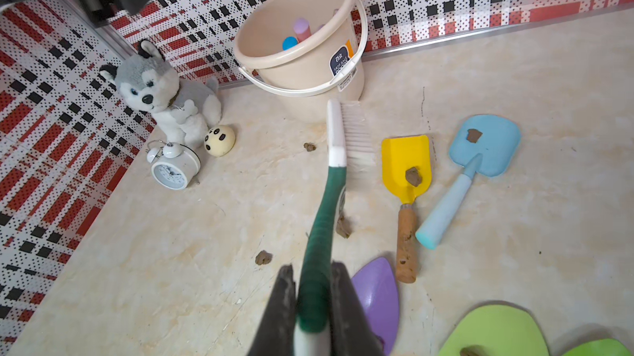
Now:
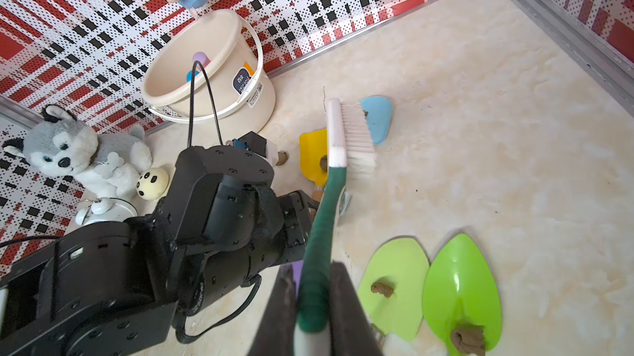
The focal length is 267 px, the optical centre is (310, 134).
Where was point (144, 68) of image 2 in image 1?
[233, 23]
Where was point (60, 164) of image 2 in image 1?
[143, 99]
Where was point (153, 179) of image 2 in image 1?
[221, 137]
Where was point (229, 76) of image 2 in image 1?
[328, 52]
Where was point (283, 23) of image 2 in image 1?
[389, 4]
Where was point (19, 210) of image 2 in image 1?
[100, 130]
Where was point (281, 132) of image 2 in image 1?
[363, 126]
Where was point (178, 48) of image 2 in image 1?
[278, 9]
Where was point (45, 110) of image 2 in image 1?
[140, 44]
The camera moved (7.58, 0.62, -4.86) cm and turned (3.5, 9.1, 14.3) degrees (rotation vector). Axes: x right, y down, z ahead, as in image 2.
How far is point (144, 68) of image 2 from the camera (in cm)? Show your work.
Same point in image 1: (233, 23)
Lens distortion: small, but non-square pixels can throw off triangulation
Depth by eye ≈ 68.3 cm
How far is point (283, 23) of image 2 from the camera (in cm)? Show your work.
Same point in image 1: (389, 4)
Lens distortion: small, but non-square pixels can throw off triangulation
Depth by eye ≈ 63.0 cm
